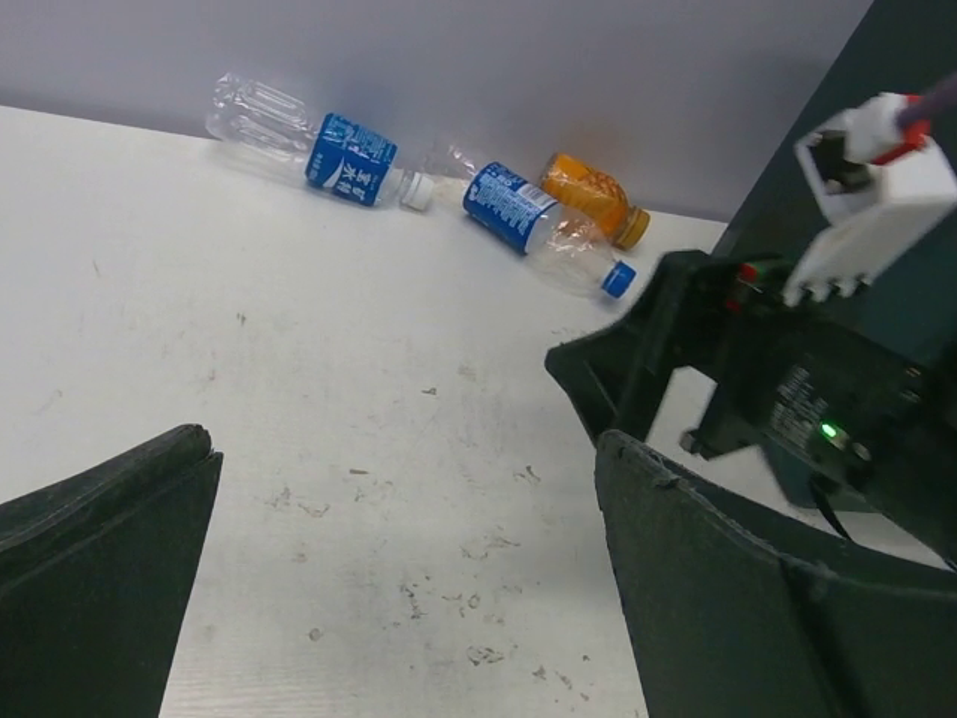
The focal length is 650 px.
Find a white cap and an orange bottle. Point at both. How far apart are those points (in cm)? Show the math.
White cap: at (416, 198), depth ≈ 61.4 cm
Orange bottle: at (574, 183), depth ≈ 62.7 cm
Gap across the image ≈ 15.5 cm
Depth gap = 62.7 − 61.4 = 1.3 cm
Distance = √(gap across the image² + depth gap²) = √(15.5² + 1.3²) = 15.6 cm
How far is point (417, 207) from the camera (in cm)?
62.2
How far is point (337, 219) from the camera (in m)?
0.595
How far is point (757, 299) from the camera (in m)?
0.255
